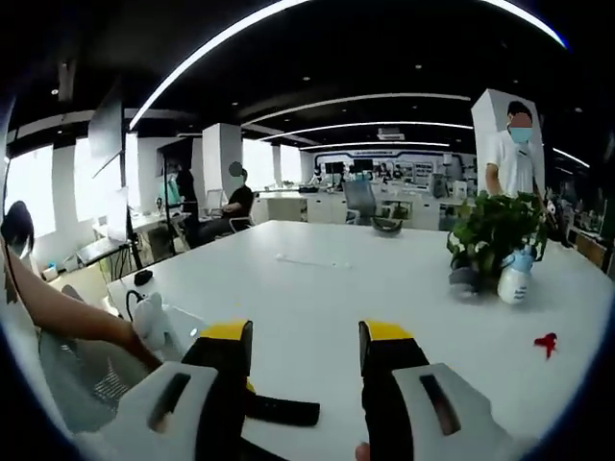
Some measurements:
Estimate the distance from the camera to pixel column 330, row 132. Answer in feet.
The picture puts pixel column 330, row 132 at a depth of 17.3 ft.
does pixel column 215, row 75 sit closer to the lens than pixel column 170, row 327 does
no
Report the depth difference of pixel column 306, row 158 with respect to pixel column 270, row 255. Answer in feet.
Pixel column 306, row 158 is more remote from the camera than pixel column 270, row 255 by 15.7 ft.
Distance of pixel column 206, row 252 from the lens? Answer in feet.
The distance from the camera to pixel column 206, row 252 is 2.9 ft.
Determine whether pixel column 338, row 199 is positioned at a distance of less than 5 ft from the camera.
no
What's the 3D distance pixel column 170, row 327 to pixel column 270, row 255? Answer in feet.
The distance separating pixel column 170, row 327 and pixel column 270, row 255 is roughly 2.2 ft.
